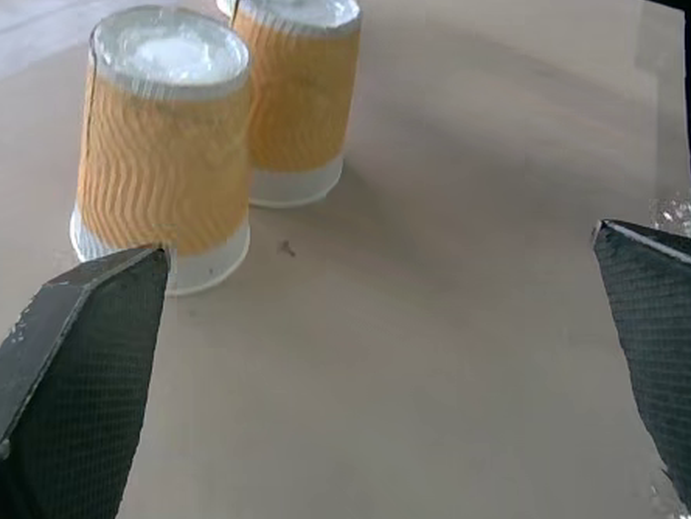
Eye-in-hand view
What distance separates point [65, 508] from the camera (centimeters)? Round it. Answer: ~7 cm
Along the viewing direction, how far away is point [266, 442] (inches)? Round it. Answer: ~8 in
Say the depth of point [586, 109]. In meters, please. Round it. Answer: ~0.42 m
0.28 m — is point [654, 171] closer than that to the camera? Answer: Nope
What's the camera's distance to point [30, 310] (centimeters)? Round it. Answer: ~7 cm
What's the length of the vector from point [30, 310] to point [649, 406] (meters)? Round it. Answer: ~0.08 m
